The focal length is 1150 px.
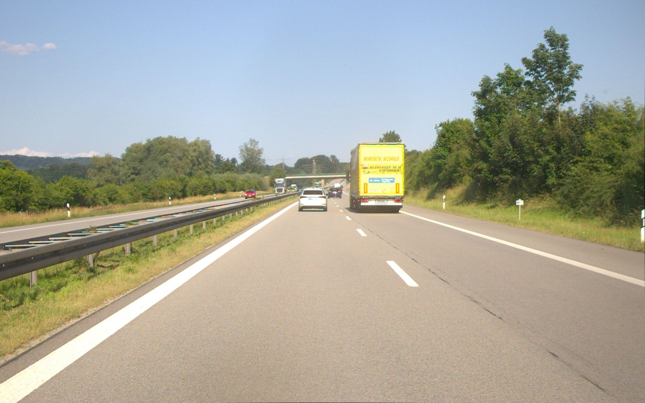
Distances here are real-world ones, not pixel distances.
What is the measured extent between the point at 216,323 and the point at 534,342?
3.57m

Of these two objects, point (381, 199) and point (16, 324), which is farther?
point (381, 199)

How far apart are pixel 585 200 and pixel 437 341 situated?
139ft

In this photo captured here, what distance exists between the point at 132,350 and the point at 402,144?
54.5 metres

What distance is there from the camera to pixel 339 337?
11801 millimetres

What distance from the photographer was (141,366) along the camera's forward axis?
32.0 ft

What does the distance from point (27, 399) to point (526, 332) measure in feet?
18.9

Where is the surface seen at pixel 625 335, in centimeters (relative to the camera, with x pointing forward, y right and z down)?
(1195, 317, 142)

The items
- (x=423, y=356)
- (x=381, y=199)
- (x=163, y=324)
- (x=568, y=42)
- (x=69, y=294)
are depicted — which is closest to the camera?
(x=423, y=356)

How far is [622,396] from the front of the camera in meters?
8.44

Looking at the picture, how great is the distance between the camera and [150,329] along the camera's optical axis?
12.2 meters

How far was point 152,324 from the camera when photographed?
12.7m

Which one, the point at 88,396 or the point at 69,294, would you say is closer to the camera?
the point at 88,396

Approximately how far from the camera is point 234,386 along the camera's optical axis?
28.8 feet

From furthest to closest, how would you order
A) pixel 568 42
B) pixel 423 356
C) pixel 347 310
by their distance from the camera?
1. pixel 568 42
2. pixel 347 310
3. pixel 423 356

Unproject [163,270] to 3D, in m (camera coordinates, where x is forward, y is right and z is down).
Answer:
(20.28, -2.76, 1.28)

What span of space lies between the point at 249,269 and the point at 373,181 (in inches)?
1718

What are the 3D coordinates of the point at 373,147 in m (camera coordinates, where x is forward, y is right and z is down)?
(64.23, 2.97, -2.74)

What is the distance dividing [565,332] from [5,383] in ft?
19.6

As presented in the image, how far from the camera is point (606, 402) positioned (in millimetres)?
8144

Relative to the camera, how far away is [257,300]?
15390 millimetres

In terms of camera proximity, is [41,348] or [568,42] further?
[568,42]

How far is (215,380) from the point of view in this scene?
9062 mm
